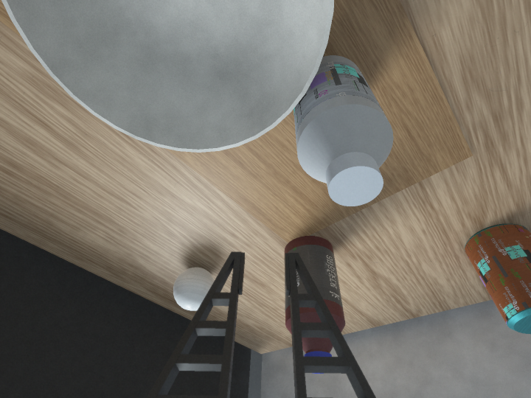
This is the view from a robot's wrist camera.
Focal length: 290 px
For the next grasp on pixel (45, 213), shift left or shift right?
Left.
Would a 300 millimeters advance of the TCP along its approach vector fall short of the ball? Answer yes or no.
No.
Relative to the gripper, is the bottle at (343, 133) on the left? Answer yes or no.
No.
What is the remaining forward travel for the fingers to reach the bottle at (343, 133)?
80 millimeters.
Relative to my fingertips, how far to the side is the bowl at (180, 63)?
72 millimeters left.
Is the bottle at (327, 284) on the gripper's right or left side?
Right.
